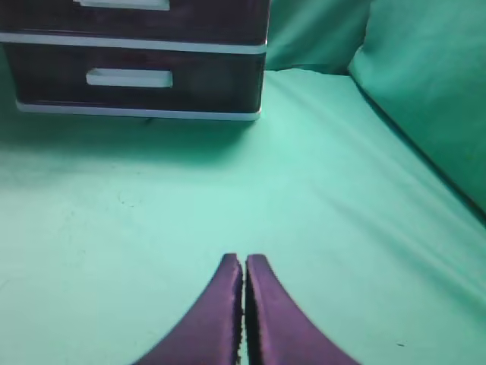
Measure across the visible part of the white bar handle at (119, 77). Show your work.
Physical size ≈ 9.7 cm
Edges: (86, 76), (172, 79)
Size in pixels = √((172 - 86)² + (79 - 76)²) = 86 px
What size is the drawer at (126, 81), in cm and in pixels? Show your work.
Physical size ≈ 31.2 cm
Edges: (14, 76), (261, 88)
Size in pixels = √((261 - 14)² + (88 - 76)²) = 247 px
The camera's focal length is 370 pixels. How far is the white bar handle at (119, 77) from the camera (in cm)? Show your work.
Distance = focal length · physical size / size in pixels = 370 · 9.7 / 86 = 41.7 cm
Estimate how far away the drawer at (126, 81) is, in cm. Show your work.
Distance = focal length · physical size / size in pixels = 370 · 31.2 / 247 = 46.7 cm
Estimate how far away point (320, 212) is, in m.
0.362
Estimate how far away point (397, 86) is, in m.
0.534
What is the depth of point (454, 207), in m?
0.377
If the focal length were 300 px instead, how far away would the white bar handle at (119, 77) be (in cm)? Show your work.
Distance = focal length · physical size / size in pixels = 300 · 9.7 / 86 = 33.8 cm
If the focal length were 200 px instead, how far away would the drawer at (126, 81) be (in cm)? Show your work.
Distance = focal length · physical size / size in pixels = 200 · 31.2 / 247 = 25.3 cm
